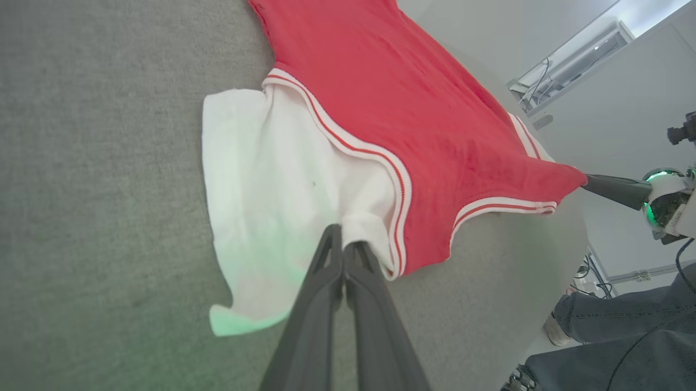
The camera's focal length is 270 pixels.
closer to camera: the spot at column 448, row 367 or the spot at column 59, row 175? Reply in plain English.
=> It looks like the spot at column 59, row 175 is nearer.
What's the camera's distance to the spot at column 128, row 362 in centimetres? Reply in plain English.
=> 9.6 cm, roughly.
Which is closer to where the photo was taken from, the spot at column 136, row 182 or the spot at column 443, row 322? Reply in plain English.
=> the spot at column 136, row 182
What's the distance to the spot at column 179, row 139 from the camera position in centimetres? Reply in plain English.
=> Close to 13.6 cm.
